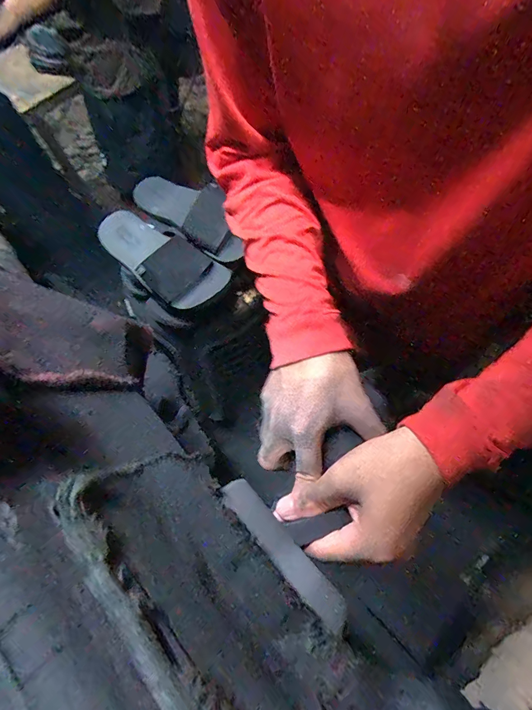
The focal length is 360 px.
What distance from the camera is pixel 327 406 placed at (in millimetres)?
282

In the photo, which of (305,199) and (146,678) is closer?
(146,678)

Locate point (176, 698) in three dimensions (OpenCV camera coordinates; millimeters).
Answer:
(-28, 108, 112)

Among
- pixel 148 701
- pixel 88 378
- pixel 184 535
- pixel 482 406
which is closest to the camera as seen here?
pixel 148 701

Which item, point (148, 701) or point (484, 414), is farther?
point (484, 414)

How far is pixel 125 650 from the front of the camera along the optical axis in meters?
0.11

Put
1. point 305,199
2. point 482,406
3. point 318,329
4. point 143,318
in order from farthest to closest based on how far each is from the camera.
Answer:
point 143,318 → point 305,199 → point 318,329 → point 482,406

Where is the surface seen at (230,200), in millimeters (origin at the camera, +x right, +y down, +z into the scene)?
(-35, -153, 355)

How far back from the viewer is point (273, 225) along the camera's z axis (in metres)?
0.33

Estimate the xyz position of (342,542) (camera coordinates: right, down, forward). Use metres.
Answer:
(0.051, 0.125, 0.239)

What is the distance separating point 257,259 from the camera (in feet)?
1.11

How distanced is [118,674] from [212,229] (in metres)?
0.61

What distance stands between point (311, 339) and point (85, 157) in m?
0.46

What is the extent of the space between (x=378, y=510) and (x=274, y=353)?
155mm

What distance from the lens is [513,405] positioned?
234 mm

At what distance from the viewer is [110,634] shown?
0.377 feet

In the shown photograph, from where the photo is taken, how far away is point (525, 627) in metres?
0.72

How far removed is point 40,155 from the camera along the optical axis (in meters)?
0.42

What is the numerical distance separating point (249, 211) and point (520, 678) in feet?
3.03

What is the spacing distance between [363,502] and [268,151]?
29.3 centimetres

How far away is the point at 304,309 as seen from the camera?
0.991 ft

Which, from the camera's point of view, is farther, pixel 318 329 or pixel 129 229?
pixel 129 229

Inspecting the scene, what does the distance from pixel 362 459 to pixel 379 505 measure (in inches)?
1.18
